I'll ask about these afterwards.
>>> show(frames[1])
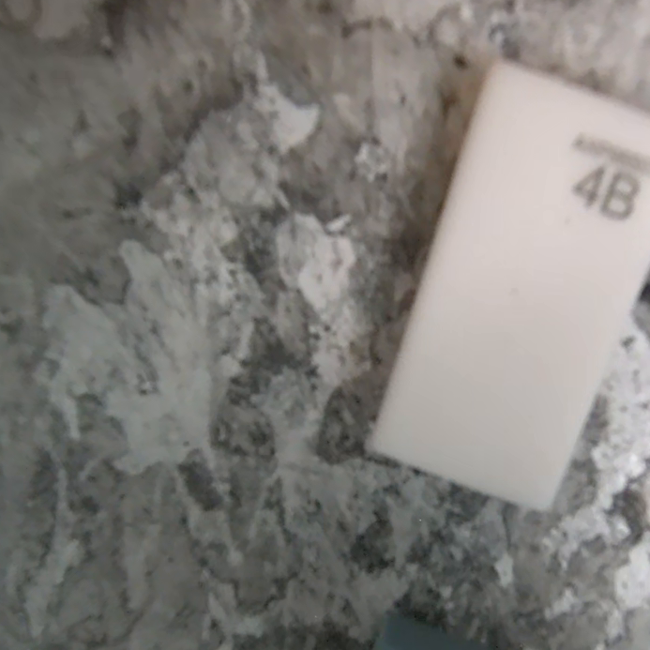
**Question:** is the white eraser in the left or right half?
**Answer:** right

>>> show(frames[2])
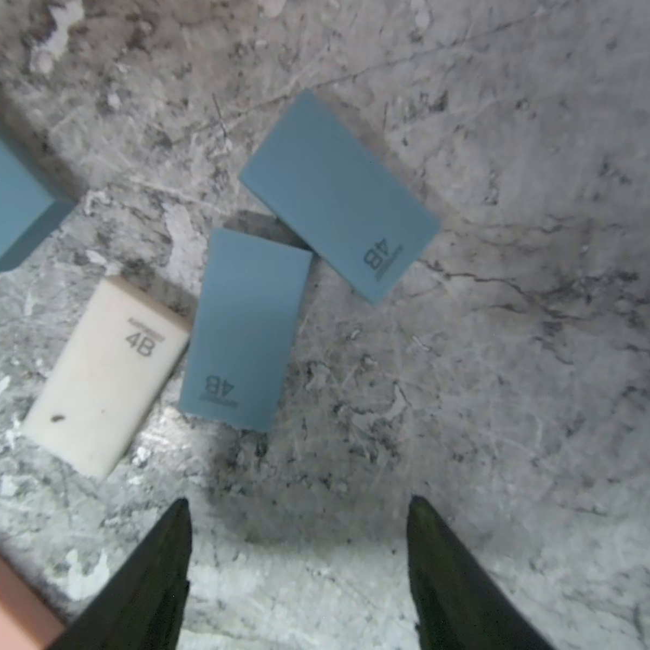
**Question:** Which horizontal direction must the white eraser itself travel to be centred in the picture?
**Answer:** right

